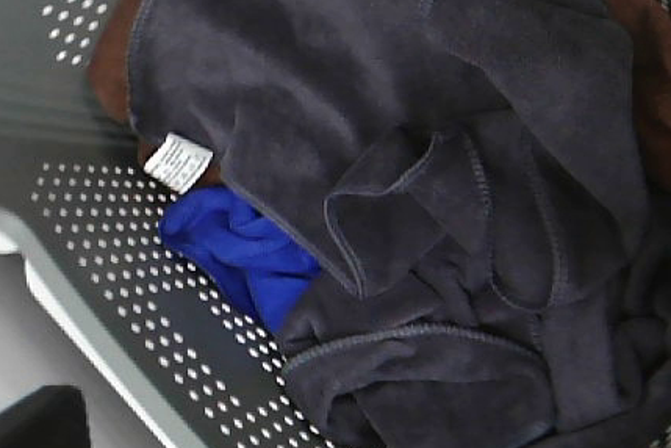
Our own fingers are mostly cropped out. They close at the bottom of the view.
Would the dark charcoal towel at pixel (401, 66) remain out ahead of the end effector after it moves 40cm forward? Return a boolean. False
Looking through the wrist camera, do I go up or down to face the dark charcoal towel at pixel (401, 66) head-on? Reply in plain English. Needs to go up.
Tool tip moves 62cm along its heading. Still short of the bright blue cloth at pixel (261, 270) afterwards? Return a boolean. False
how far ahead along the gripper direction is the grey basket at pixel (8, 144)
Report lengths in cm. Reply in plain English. About 27.9cm, forward only.
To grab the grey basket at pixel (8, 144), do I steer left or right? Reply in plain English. Easy: left.
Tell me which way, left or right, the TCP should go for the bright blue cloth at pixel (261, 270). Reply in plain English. I'd say left.
